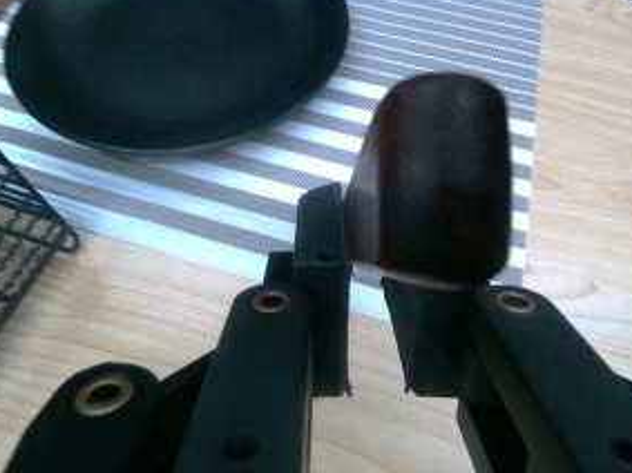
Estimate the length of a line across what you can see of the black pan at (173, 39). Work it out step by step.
Physical size ≈ 20.7 cm
Opposite edges: (5, 44), (345, 44)
Size in pixels = 345 − 5 = 340 px
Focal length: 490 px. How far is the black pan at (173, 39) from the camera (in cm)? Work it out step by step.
Distance from the camera = focal length × physical size / size in pixels = 490 × 20.7 / 340 = 29.8 cm
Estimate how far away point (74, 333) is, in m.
0.232
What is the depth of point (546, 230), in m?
0.265
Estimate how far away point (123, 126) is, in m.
0.277
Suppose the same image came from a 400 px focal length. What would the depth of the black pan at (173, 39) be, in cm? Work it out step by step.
Distance from the camera = focal length × physical size / size in pixels = 400 × 20.7 / 340 = 24.4 cm
